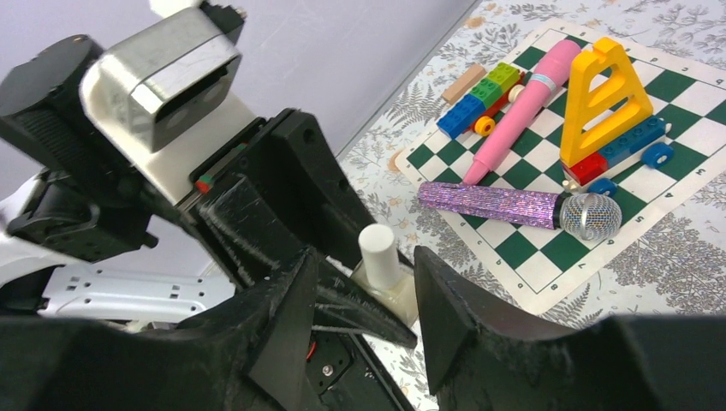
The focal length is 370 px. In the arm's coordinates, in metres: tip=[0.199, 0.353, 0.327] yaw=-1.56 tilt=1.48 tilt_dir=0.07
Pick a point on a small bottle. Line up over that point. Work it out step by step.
Small bottle: pixel (384, 277)
Where the gripper would land: (379, 265)
Offset right in the image ≈ -0.007 m
Offset up in the image ≈ 0.001 m
Image right, in the arm's axes = (cos(yaw), sin(yaw)) = (cos(-1.56), sin(-1.56)) = (0.011, -1.000)
Image up, in the arm's axes = (-sin(yaw), cos(yaw)) = (1.000, 0.011)
Move = offset right × image right + offset up × image up = -0.007 × (0.011, -1.000) + 0.001 × (1.000, 0.011) = (0.001, 0.007) m
Goal = tip + move = (0.199, 0.353) + (0.001, 0.007) = (0.200, 0.360) m
Length of the move = √(0.001² + 0.007²) = 0.007 m
Lined up before the move (within 0.02 m)? 0.007 < 0.02, so yes
